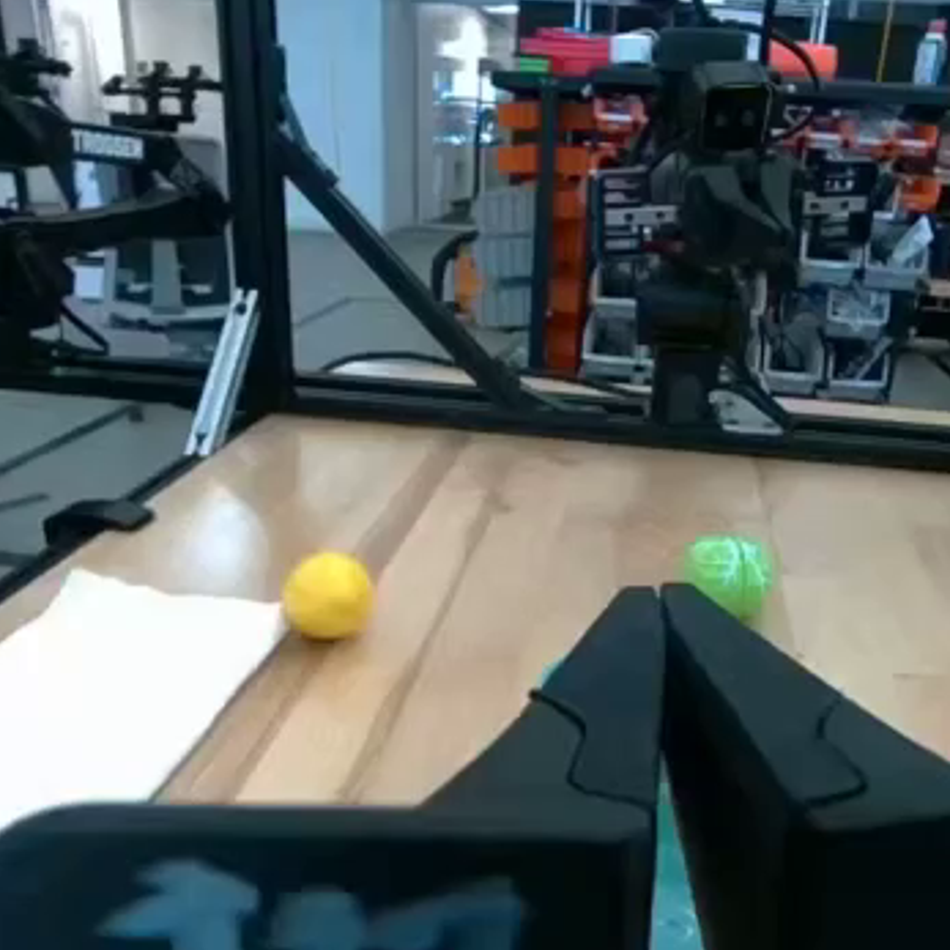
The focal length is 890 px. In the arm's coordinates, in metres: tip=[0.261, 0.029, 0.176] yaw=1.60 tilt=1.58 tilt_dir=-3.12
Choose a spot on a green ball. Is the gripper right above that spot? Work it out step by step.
Green ball: pixel (724, 559)
Spot straight below the gripper: below the picture
Error right in the picture ~ 0.074 m
Error up in the picture ~ 0.299 m
Picture right, in the arm's axes = (cos(yaw), sin(yaw)) = (cos(1.60), sin(1.60)) = (-0.029, 1.000)
Picture up, in the arm's axes = (-sin(yaw), cos(yaw)) = (-1.000, -0.029)
Move = error right * picture right + error up * picture up = 0.074 * (-0.029, 1.000) + 0.299 * (-1.000, -0.029) = (-0.301, 0.065) m
Target = tip + move = (0.261, 0.029) + (-0.301, 0.065) = (-0.040, 0.094) m
Length of the move = sqrt((-0.301)**2 + 0.065**2) = 0.308 m
Lined up (within 0.02 m)? 0.308 >= 0.02, so no
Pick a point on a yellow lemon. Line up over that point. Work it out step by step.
Yellow lemon: pixel (329, 589)
Spot straight below the gripper: below the picture
Error right in the picture ~ -0.113 m
Error up in the picture ~ 0.264 m
Picture right, in the arm's axes = (cos(yaw), sin(yaw)) = (cos(1.60), sin(1.60)) = (-0.029, 1.000)
Picture up, in the arm's axes = (-sin(yaw), cos(yaw)) = (-1.000, -0.029)
Move = error right * picture right + error up * picture up = -0.113 * (-0.029, 1.000) + 0.264 * (-1.000, -0.029) = (-0.261, -0.121) m
Target = tip + move = (0.261, 0.029) + (-0.261, -0.121) = (0.000, -0.092) m
Length of the move = sqrt((-0.261)**2 + (-0.121)**2) = 0.288 m
Lined up before the move (within 0.02 m)? 0.288 >= 0.02, so no
